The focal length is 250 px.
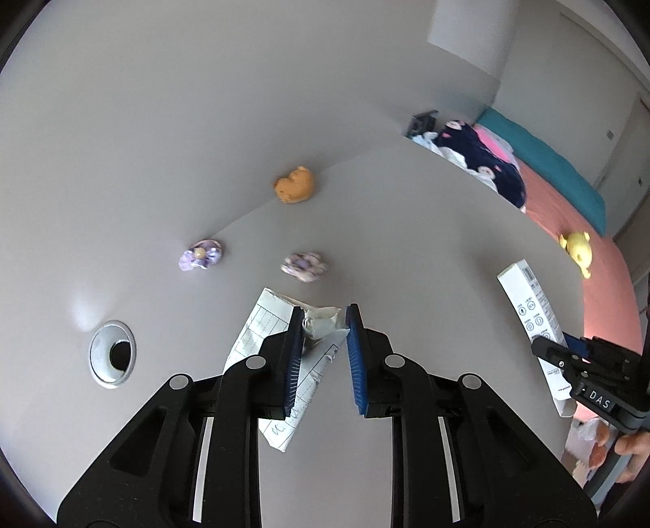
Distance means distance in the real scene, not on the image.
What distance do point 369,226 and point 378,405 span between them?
8.08 inches

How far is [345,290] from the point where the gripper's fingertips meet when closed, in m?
0.081

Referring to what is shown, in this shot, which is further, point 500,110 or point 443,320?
point 500,110

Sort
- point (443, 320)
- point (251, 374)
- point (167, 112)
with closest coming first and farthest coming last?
1. point (251, 374)
2. point (167, 112)
3. point (443, 320)

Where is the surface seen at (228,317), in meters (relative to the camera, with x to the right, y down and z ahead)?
(-0.075, 0.039, 0.180)

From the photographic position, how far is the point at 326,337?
12.2cm

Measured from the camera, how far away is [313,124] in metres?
0.224

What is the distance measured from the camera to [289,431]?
0.114 metres

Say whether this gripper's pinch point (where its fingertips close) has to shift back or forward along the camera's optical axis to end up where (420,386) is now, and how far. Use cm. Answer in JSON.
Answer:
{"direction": "back", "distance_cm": 6.5}

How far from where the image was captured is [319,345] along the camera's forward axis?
12.3cm

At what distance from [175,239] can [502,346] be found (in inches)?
12.34

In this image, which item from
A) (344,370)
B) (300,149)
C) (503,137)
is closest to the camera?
(344,370)

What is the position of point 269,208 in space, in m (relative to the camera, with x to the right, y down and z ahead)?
(-0.058, -0.060, 0.246)

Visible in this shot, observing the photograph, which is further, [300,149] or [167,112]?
[300,149]

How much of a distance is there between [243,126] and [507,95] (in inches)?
93.99

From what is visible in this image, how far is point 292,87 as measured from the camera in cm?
17.0

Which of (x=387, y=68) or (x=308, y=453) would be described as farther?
(x=387, y=68)

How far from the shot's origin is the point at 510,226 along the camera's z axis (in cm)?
30.3

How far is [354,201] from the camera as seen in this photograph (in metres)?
0.271

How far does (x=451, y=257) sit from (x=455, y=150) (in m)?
0.386

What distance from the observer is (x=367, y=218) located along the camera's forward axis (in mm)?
259

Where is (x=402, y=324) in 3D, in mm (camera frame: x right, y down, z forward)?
(63, 47, 197)

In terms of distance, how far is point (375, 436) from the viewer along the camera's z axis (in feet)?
0.477

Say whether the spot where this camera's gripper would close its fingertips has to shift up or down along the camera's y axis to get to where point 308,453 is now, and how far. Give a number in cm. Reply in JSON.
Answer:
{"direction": "down", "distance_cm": 9.1}

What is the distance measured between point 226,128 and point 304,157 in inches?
4.34

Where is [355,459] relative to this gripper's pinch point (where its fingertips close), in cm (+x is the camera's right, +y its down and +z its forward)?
(2.0, 9.9, 0.4)

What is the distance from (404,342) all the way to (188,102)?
23.3 cm
